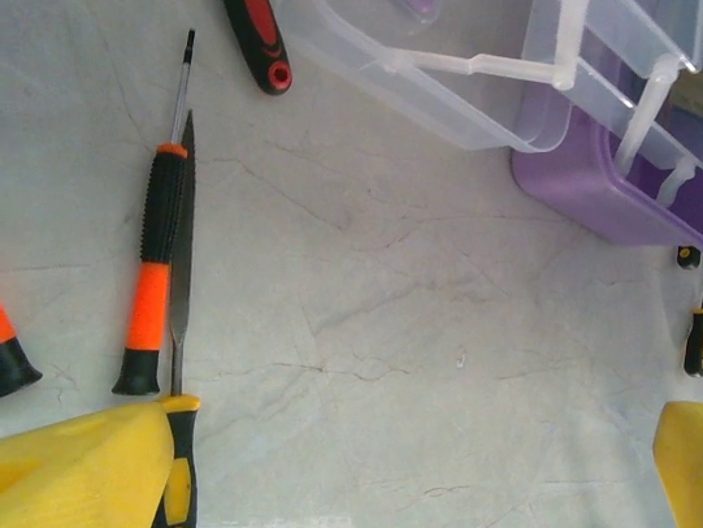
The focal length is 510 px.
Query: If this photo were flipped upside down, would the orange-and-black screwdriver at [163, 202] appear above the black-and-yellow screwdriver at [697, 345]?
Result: no
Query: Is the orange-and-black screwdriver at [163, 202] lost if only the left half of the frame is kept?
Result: no
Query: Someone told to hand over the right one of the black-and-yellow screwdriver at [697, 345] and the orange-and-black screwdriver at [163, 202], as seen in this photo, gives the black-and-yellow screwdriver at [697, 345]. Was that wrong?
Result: no
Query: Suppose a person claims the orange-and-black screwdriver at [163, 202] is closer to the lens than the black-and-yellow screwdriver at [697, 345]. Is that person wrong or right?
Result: right
